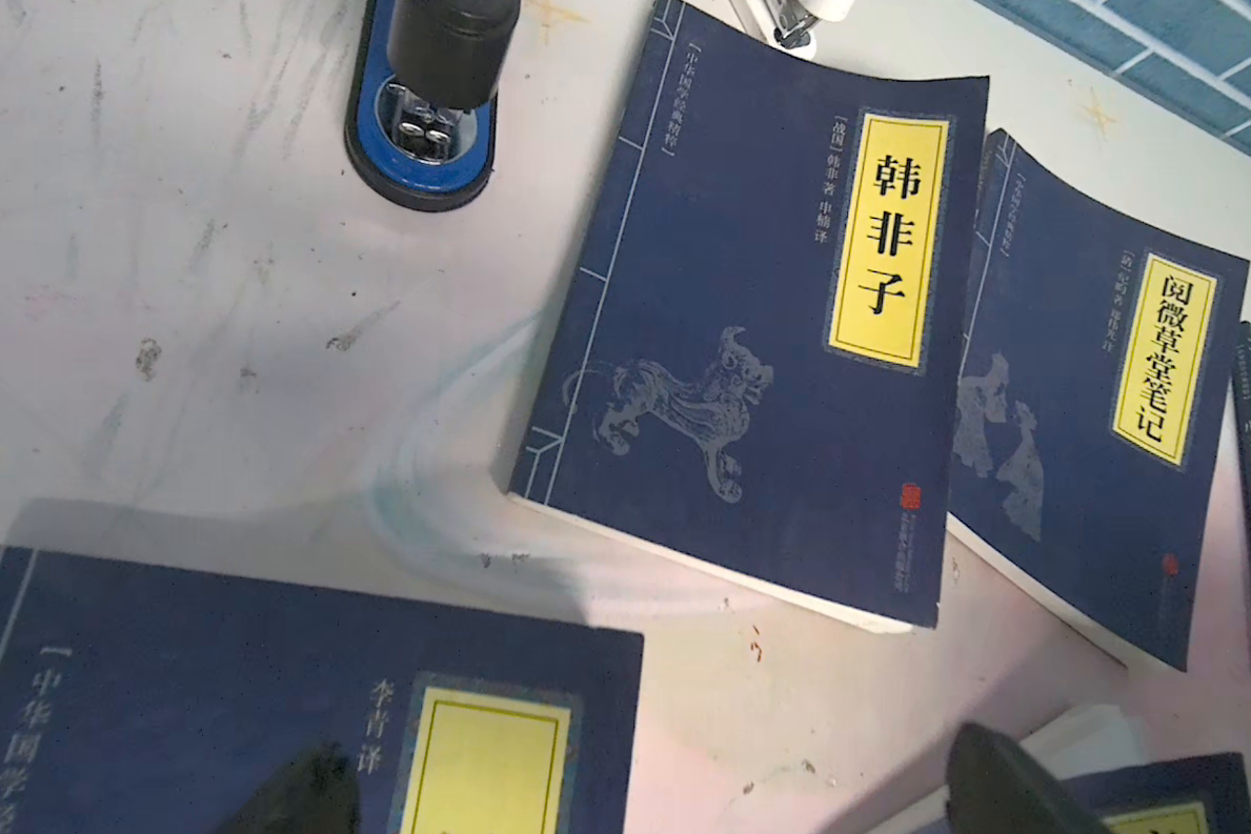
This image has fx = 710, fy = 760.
Q1. Quick check: is the cover at [740, 429] less than 30cm wide?
(A) No (B) Yes
A1. B

Q2. For the yellow label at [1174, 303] to reach the cover at [740, 429], which vertical direction in the image does it need to move?
(A) up (B) down
A2. B

Q3. Is the yellow label farther from the camera or closer to it than the cover at [740, 429]?
(A) closer (B) farther
A3. B

Q4. Keeping the cover at [740, 429] where it is, which way must the yellow label be moved to reach it, right or left?
(A) right (B) left
A4. B

